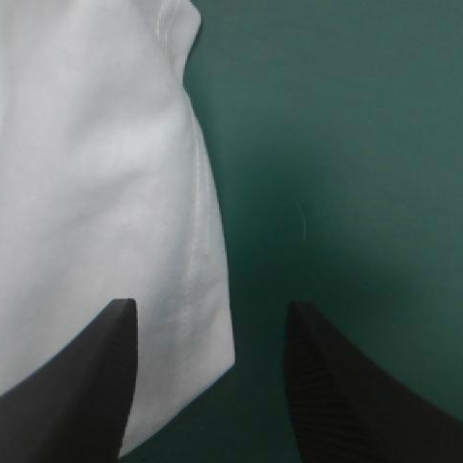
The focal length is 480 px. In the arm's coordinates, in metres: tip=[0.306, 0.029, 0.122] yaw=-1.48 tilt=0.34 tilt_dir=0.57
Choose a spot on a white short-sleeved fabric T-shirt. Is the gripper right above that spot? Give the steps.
White short-sleeved fabric T-shirt: pixel (57, 197)
Going straight down, the gripper lands at: (229, 292)
Gap right in the image ≈ -0.059 m
Gap up in the image ≈ 0.033 m
Image right, in the arm's axes = (cos(yaw), sin(yaw)) = (cos(-1.48), sin(-1.48)) = (0.091, -0.996)
Image up, in the arm's axes = (-sin(yaw), cos(yaw)) = (0.996, 0.091)
Move = gap right × image right + gap up × image up = -0.059 × (0.091, -0.996) + 0.033 × (0.996, 0.091) = (0.027, 0.062) m
Target = tip + move = (0.306, 0.029) + (0.027, 0.062) = (0.333, 0.091) m
Distance to move = √(0.027² + 0.062²) = 0.068 m
Lined up (within 0.02 m)? 0.068 ≥ 0.02, so no
